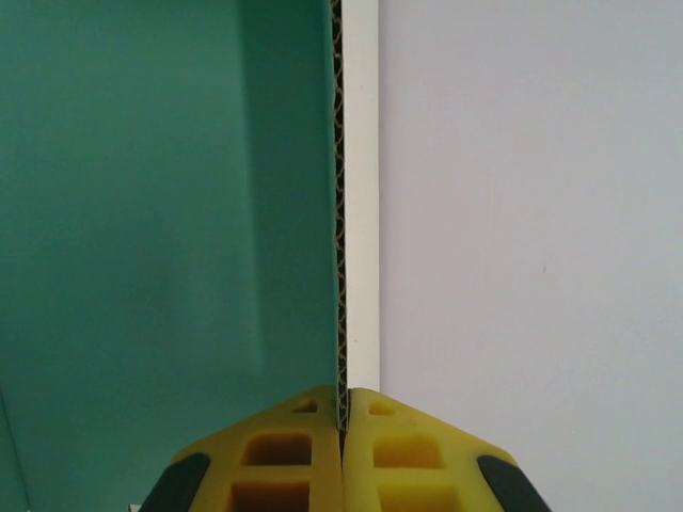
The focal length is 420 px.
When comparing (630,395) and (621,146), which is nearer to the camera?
(621,146)

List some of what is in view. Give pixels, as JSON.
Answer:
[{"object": "paper box", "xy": [161, 213]}]

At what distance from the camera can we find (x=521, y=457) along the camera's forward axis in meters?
0.49

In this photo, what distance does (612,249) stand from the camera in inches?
15.69

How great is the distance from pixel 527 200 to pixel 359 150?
0.18 metres

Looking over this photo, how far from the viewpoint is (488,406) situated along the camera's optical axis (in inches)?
19.39

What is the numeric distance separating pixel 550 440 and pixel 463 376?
4.62 inches

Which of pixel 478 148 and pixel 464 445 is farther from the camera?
pixel 478 148

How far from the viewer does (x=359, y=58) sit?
0.38 metres

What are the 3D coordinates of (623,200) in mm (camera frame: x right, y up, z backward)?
(261, 52, -385)

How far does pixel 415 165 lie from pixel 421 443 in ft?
1.33

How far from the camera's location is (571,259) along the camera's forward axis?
414 millimetres

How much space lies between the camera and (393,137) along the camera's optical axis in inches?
17.79

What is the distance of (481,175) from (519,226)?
65 mm

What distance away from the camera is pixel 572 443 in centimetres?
46.3

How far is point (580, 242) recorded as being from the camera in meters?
0.41

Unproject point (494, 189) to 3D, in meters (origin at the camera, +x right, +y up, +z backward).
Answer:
(0.154, 0.067, -0.424)

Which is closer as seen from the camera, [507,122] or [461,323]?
[507,122]
